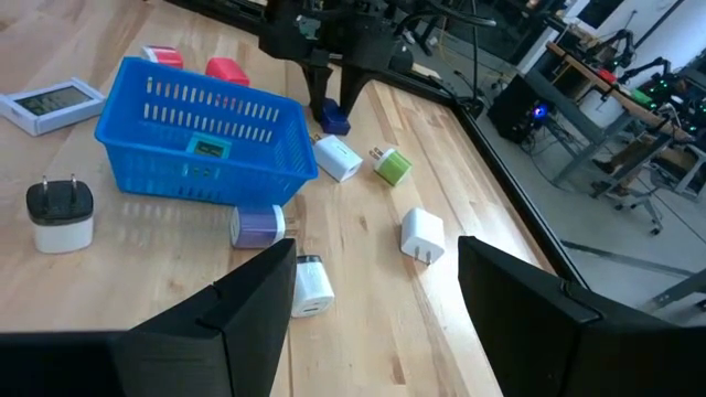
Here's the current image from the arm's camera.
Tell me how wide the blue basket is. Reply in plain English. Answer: Edge to edge, the blue basket spans 6.0 inches.
